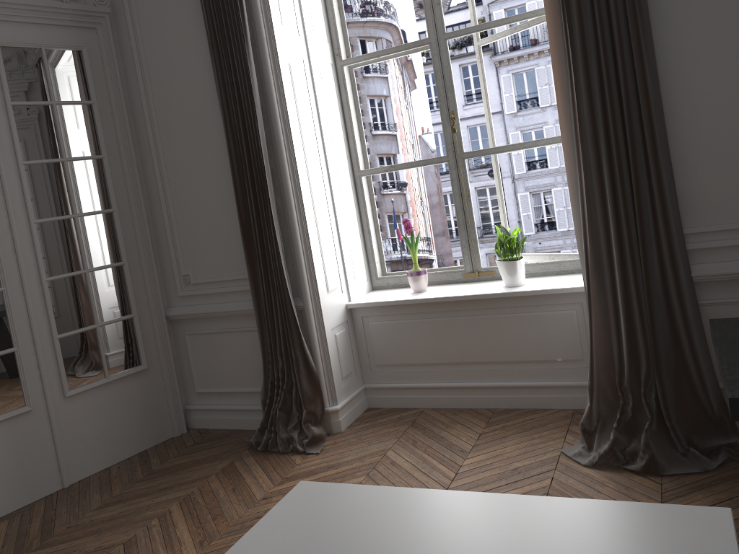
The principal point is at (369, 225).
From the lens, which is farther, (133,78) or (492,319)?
(133,78)

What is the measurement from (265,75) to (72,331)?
1848 millimetres

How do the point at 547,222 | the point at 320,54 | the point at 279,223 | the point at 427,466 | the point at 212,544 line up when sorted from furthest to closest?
the point at 547,222 > the point at 320,54 > the point at 279,223 > the point at 427,466 > the point at 212,544

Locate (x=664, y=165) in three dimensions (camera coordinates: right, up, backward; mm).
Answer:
(1298, 263, -2808)

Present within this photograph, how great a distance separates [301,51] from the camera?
387 centimetres

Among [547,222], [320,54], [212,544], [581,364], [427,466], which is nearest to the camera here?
[212,544]

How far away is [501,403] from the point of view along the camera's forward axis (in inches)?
146

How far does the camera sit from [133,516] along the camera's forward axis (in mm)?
3107

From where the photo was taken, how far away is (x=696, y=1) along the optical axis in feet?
9.01

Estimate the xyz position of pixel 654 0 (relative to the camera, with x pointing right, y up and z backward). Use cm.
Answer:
(126, 99, -281)

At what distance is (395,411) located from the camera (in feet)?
12.9

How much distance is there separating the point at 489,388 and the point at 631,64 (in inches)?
76.7

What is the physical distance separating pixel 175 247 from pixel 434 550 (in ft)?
10.9

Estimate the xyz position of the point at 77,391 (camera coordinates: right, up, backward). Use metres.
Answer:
(-1.68, -0.96, -3.68)

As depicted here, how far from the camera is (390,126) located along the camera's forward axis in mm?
6999

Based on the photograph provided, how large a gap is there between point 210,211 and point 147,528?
5.91ft

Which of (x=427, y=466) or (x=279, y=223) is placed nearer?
(x=427, y=466)

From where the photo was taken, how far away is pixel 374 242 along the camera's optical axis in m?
4.37

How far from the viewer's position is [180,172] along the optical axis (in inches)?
159

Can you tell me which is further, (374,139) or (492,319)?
(374,139)

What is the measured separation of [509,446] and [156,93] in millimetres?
2942

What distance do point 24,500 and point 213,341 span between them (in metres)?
1.31

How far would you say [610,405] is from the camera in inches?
117
